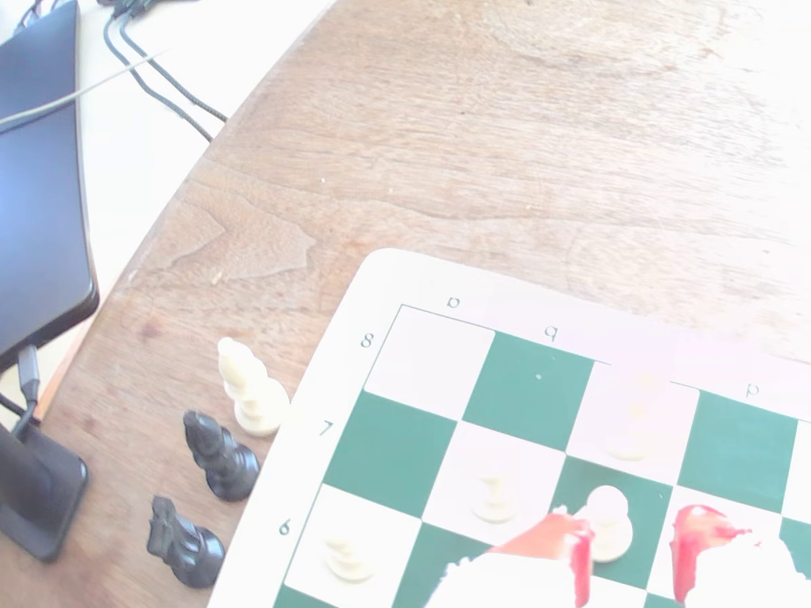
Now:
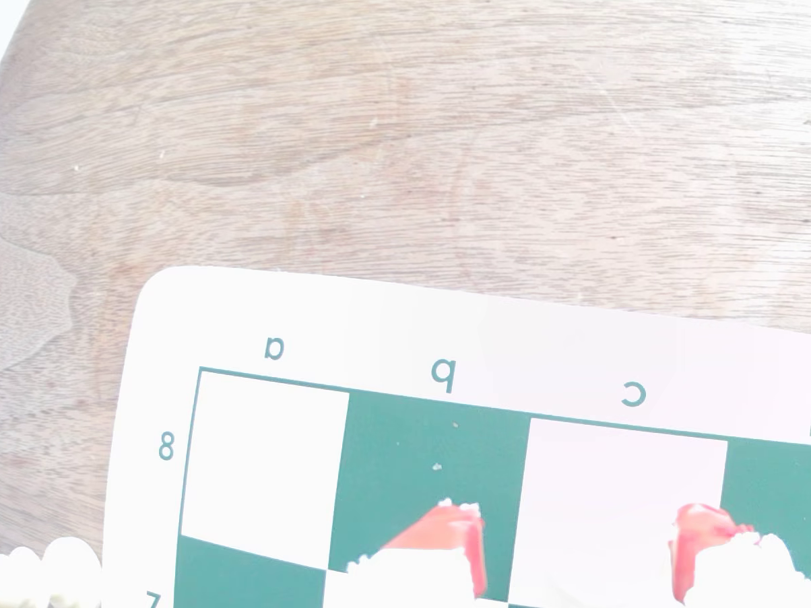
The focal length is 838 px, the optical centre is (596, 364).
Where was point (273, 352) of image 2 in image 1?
[452, 304]
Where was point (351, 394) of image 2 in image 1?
[496, 333]
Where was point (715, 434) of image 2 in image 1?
[693, 386]
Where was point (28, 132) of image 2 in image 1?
[280, 147]
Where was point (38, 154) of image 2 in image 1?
[288, 163]
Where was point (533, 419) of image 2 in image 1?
[596, 362]
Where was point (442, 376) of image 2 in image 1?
[550, 334]
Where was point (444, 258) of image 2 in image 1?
[560, 280]
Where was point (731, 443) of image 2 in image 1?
[701, 393]
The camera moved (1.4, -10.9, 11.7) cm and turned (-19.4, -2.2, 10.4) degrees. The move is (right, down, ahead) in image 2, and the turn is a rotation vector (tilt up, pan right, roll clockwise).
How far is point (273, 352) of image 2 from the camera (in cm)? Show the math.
Match in image 1: (452, 304)
Lens distortion: too large to triangulate
Depth by eye: about 16.3 cm
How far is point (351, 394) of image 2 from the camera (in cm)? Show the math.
Match in image 1: (496, 333)
Lens distortion: too large to triangulate
Depth by eye: about 16.1 cm
